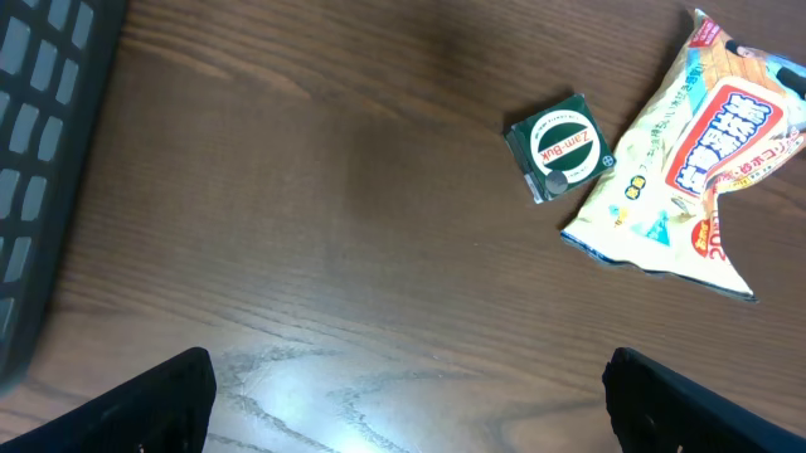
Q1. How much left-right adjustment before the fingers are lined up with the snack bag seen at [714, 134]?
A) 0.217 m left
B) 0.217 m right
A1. B

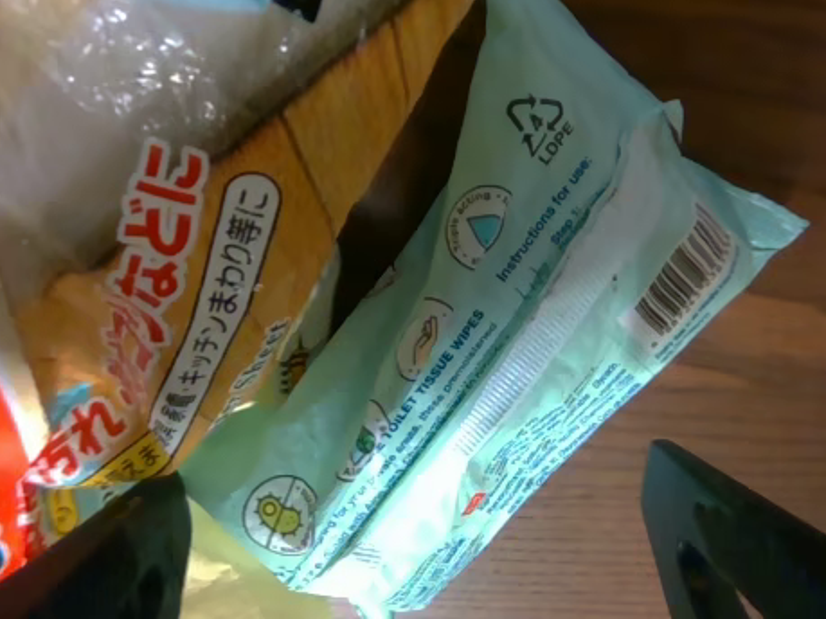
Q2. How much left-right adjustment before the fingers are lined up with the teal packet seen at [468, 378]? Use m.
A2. 0.012 m right

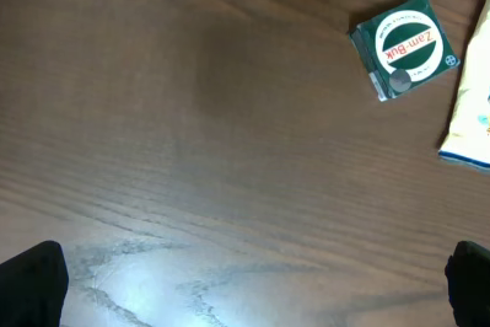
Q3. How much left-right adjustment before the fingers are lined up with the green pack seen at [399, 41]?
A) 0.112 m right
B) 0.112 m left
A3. A

